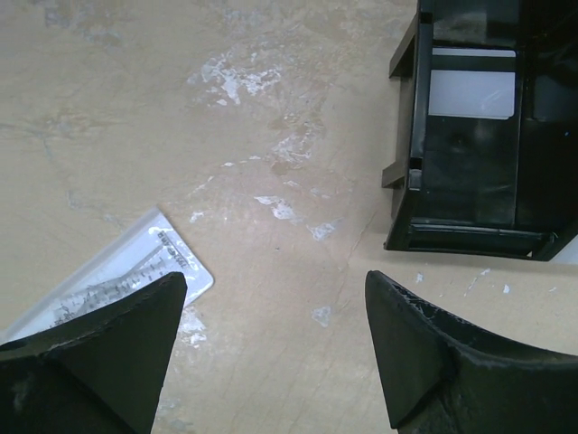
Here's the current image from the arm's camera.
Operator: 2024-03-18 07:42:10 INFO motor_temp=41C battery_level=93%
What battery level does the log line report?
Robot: 93%
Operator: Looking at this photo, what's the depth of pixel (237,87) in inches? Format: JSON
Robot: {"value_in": 11.7}
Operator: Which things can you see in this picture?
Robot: There is a black plastic bin-like object, a clear flat packet with something grey inside, and two dark gripper fingers on a tan surface.
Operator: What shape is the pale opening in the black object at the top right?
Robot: Roughly rectangular
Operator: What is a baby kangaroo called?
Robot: A joey
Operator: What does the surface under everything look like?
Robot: It is a tan surface with scattered whitish scuffs and worn patches.
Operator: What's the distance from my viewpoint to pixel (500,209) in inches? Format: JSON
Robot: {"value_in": 11.1}
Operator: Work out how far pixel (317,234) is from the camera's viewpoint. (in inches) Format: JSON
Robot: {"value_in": 11.5}
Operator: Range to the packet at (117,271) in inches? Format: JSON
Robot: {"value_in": 11.5}
